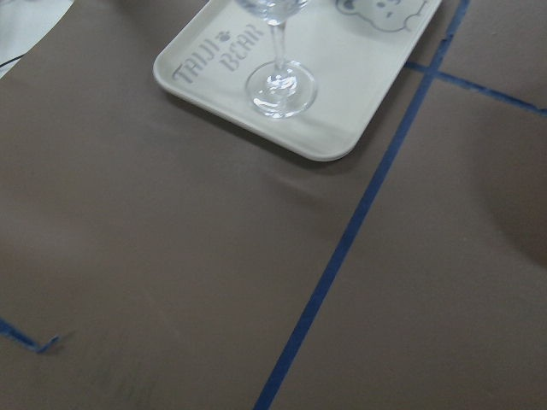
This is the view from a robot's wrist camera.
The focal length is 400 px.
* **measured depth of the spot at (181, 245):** 334 mm
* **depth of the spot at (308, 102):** 385 mm
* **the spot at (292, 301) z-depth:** 309 mm
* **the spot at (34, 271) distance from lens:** 332 mm
